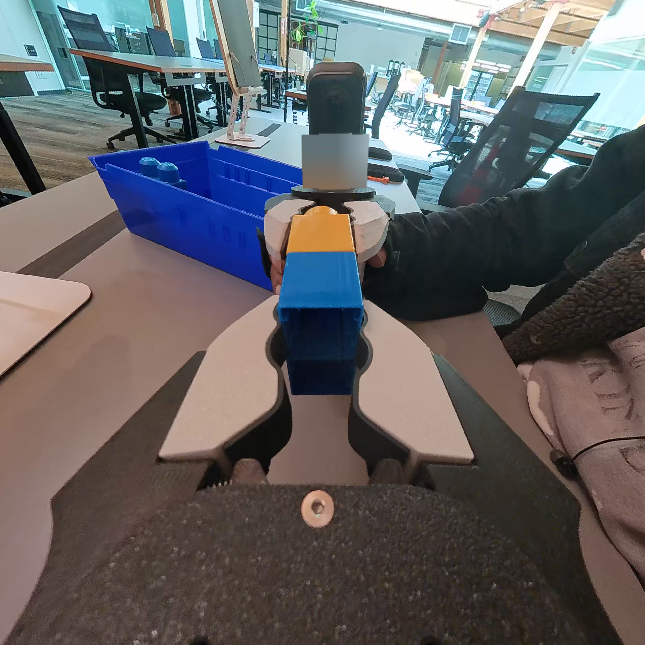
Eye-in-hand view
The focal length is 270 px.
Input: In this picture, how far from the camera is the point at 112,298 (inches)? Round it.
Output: Approximately 12 inches.
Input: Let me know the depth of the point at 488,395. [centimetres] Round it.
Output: I'd say 29 centimetres.
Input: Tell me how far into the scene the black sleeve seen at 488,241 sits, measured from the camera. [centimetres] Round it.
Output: It's roughly 36 centimetres from the lens.
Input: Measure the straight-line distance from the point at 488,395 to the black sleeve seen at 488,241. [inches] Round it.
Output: Roughly 8 inches.
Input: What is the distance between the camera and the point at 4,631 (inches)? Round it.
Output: Close to 5 inches.
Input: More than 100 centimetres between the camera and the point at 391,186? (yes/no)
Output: no
